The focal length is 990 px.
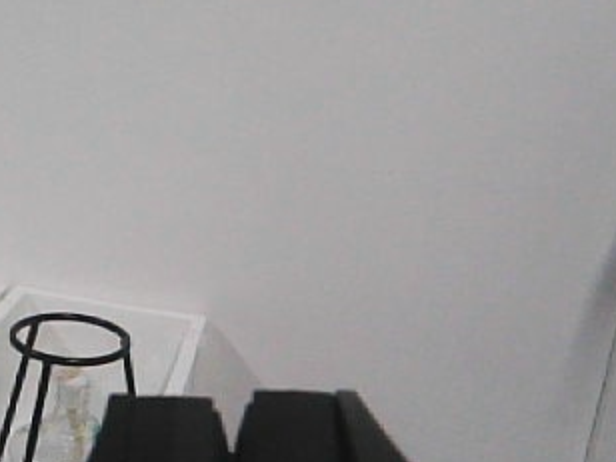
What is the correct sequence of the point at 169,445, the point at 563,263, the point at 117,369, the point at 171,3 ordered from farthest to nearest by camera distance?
the point at 563,263 → the point at 171,3 → the point at 117,369 → the point at 169,445

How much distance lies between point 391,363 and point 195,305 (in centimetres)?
16.1

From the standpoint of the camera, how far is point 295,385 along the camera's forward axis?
2.590ft

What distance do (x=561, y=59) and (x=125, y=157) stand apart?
1.083 feet

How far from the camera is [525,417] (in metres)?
0.806

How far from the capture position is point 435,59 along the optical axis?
734mm

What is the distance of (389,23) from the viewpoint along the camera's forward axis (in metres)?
0.727

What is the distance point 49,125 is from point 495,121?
0.335 m

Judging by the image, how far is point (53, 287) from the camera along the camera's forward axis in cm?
77.9

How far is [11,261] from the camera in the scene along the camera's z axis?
77.4cm

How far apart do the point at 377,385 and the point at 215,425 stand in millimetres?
703

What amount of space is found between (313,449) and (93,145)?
672 millimetres

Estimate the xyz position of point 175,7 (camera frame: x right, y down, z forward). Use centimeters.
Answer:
(-9.8, -16.5, 72.3)

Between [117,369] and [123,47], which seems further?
[123,47]

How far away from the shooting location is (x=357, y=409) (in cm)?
11.4

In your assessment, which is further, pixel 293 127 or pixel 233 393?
pixel 233 393

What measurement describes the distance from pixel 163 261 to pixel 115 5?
201 millimetres

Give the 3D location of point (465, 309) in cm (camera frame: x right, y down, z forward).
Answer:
(12.0, 6.0, 78.3)

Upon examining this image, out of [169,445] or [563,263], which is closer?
[169,445]

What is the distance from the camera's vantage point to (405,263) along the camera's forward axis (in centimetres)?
77.3

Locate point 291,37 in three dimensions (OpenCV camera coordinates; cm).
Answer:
(-1.3, -14.3, 72.9)

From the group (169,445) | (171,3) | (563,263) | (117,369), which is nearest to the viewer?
(169,445)

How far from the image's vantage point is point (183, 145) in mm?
749
